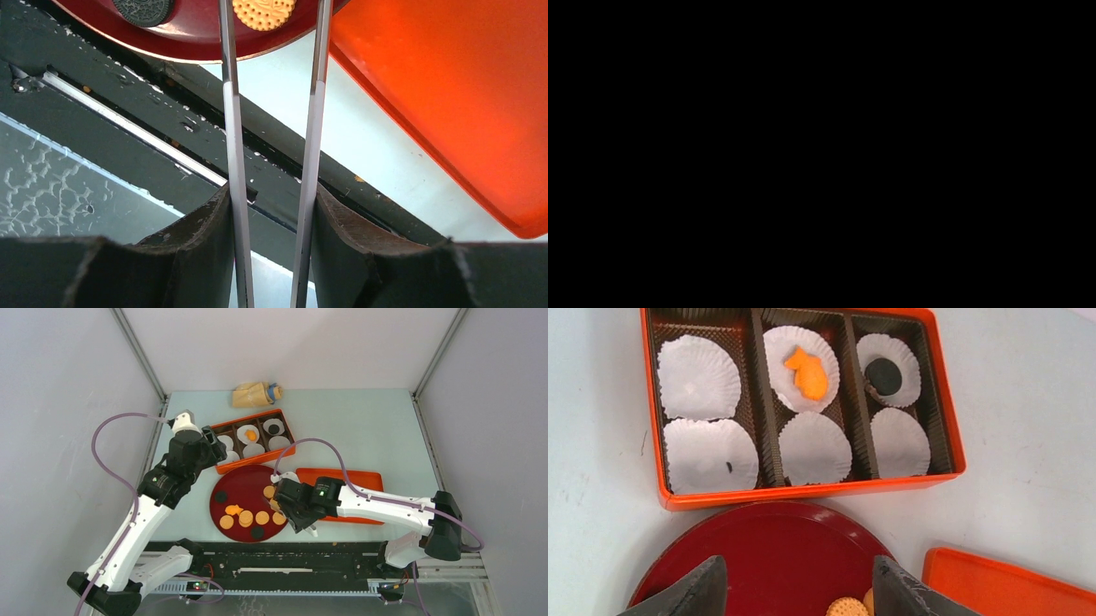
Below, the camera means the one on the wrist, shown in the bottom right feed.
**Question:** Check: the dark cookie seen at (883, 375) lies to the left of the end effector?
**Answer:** No.

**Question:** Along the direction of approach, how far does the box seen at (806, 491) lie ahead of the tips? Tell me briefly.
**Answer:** That'd be 17.8 cm.

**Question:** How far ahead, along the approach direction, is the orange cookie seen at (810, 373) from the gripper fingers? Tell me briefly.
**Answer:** The orange cookie seen at (810, 373) is 31.8 cm ahead.

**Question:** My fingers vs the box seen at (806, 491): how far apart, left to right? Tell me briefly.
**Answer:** Roughly 0.6 cm right.

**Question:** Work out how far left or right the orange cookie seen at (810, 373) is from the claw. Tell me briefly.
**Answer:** 1.0 cm right, approximately.

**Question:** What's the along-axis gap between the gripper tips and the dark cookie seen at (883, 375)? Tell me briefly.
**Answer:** I'd say 35.0 cm.

